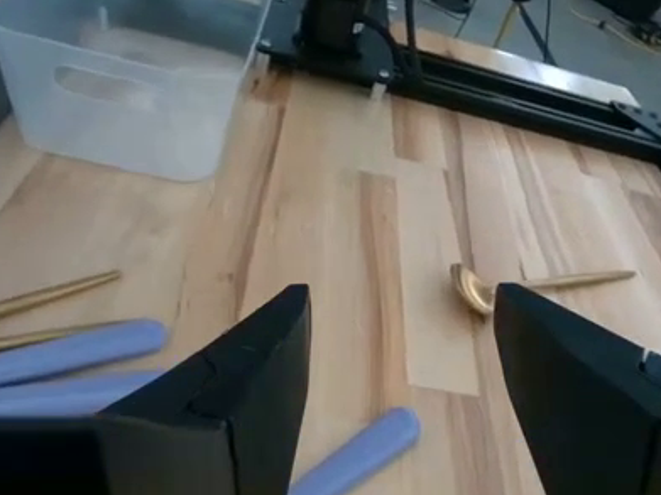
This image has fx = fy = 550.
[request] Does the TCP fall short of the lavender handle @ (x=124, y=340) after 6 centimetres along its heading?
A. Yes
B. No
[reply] A
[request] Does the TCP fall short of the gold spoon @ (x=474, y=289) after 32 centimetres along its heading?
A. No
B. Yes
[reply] A
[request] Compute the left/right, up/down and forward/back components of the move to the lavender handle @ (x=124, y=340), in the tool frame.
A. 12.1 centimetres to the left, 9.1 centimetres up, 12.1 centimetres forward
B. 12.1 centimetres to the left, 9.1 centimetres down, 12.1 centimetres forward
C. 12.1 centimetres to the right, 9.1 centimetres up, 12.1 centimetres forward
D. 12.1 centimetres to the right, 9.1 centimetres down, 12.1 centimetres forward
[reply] B
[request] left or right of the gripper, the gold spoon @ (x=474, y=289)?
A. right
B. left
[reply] A
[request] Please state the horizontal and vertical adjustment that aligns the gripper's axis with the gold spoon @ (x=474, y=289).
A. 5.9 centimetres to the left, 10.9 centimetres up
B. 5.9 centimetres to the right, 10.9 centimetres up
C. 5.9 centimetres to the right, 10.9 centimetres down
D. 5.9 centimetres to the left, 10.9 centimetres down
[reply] C
